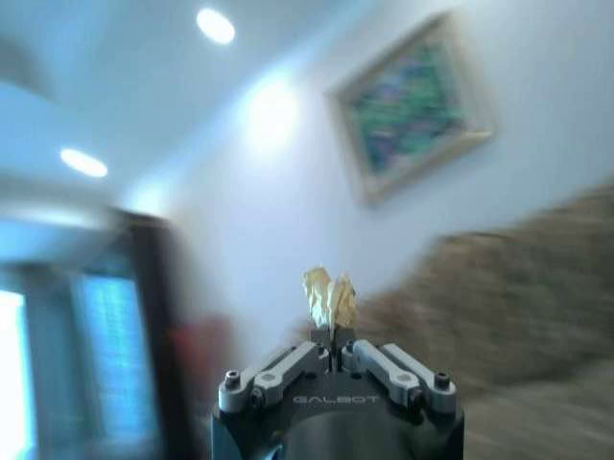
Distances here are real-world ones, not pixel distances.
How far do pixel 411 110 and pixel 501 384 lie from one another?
4.075 feet

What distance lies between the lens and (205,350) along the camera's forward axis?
2418mm

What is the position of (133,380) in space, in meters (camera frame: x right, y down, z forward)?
(-1.395, 0.866, 2.446)

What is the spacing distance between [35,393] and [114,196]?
1.698 meters

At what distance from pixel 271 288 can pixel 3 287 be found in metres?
3.155

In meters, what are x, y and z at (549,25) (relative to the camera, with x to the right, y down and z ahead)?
(1.265, -0.833, 1.645)

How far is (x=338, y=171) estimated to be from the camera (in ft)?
7.043

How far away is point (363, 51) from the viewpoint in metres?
2.110

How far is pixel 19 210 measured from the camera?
8.592 feet

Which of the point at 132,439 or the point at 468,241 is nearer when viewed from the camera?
the point at 468,241

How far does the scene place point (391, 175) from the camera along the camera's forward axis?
1.985 meters

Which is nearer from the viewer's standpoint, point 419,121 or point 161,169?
point 419,121

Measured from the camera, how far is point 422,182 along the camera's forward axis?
6.279ft

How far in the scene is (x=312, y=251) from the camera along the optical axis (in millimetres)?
2197

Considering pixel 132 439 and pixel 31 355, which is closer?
pixel 132 439

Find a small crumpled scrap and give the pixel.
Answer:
(329,296)

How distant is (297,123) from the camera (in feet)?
7.597

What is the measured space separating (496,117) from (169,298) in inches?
103.79
